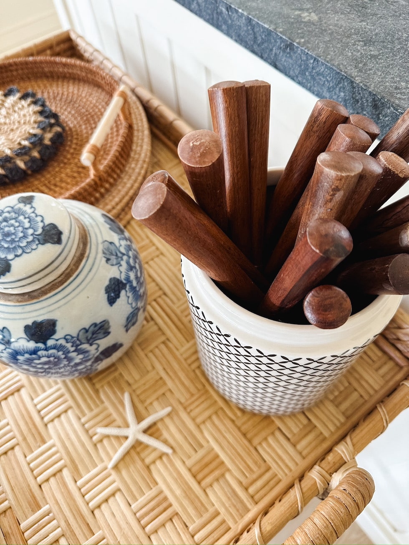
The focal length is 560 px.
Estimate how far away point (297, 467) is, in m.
0.470
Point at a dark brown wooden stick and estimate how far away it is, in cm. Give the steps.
Pixel: (257, 158)
Edge pixels: (257, 79), (257, 264)
Size in the image = 264 - 79 = 185 px
True size ≈ 12.6 cm
Depth = focal length × true size / size in the image = 560 × 12.6 / 185 = 38.1 cm
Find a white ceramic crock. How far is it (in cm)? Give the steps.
Pixel: (273, 349)
Edge pixels: (196, 339), (355, 357)
Size in the image = √((355 - 196)² + (357 - 339)²) = 160 px
True size ≈ 10.6 cm
Depth = focal length × true size / size in the image = 560 × 10.6 / 160 = 37.1 cm
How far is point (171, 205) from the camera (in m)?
0.300
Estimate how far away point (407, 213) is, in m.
0.340
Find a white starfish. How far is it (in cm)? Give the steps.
Pixel: (136, 431)
Edge pixels: (108, 465), (171, 410)
Size in the image = √((171 - 108)² + (465 - 410)²) = 84 px
True size ≈ 7.3 cm
Depth = focal length × true size / size in the image = 560 × 7.3 / 84 = 48.7 cm
